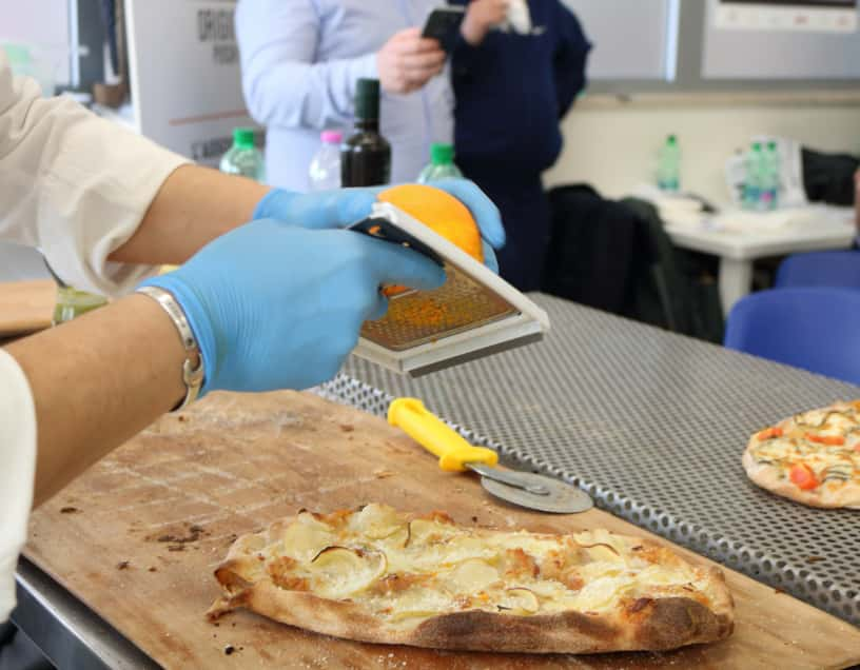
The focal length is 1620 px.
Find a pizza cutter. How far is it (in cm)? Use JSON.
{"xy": [485, 464], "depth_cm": 121.9}
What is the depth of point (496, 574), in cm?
104.1
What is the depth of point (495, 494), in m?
1.177
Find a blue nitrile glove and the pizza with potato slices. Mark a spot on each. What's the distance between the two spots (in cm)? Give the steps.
Blue nitrile glove: at (287, 301), depth ≈ 100.7 cm
Pizza with potato slices: at (470, 584), depth ≈ 102.9 cm
Offset in the image plane ≈ 21.2 cm
Depth offset = 102.9 − 100.7 = 2.2 cm
Total distance = √(offset in the image plane² + depth offset²) = √(21.2² + 2.2²) = 21.3 cm
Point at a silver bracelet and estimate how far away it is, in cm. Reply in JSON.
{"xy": [187, 342], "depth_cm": 96.4}
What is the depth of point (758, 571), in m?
1.071
